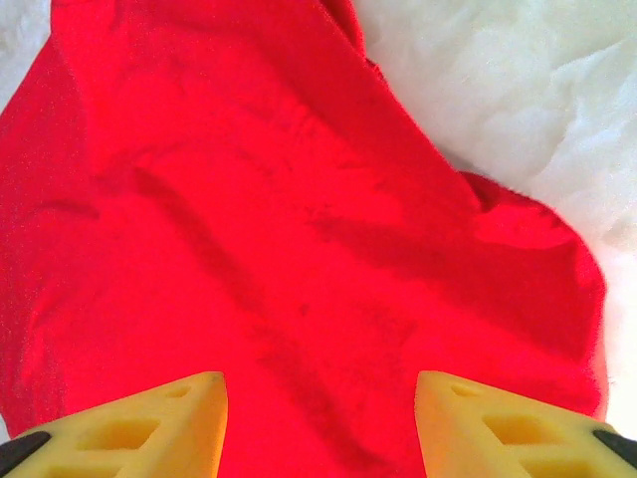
Which lies at a shorter distance from the camera: the spot at (23, 37) or the spot at (185, 119)?
=> the spot at (185, 119)
checking depth order, the spot at (447, 435) or the spot at (569, 151) nearer the camera?
=> the spot at (447, 435)
Give the depth of the spot at (23, 404) relative to the camera. (Unit: m)
=> about 0.421 metres
Tell me how far into the scene the spot at (105, 337) sits, measured from the camera. (Unit: m)
=> about 0.327 metres
In this image, is the spot at (175, 82) over 0.3 metres away from the camera? (Y/N)
=> N
